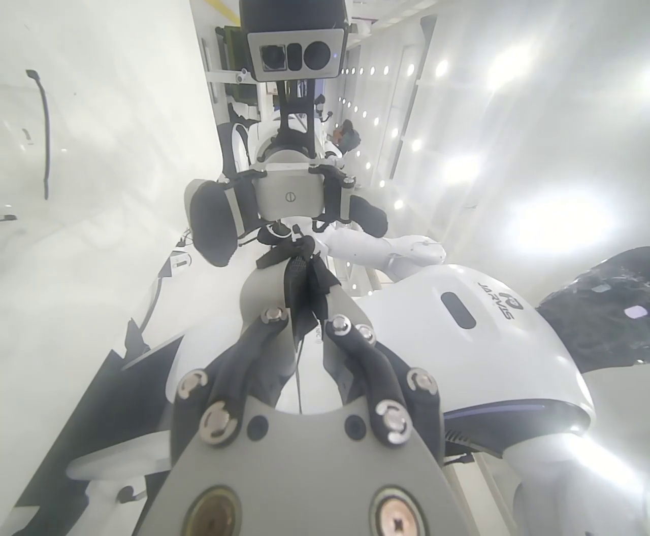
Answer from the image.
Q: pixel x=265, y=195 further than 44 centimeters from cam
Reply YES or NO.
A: NO
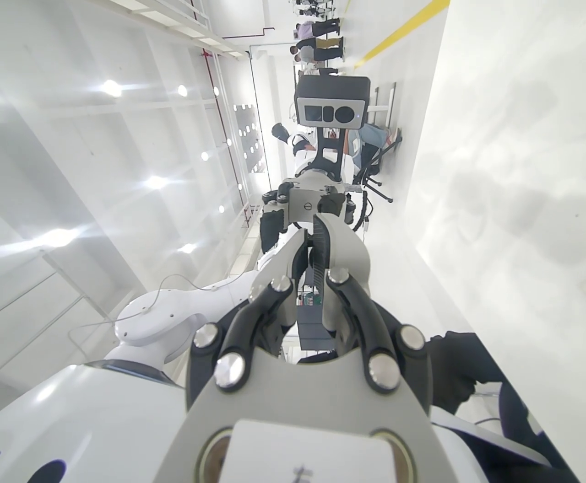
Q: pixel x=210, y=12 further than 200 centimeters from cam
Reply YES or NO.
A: YES
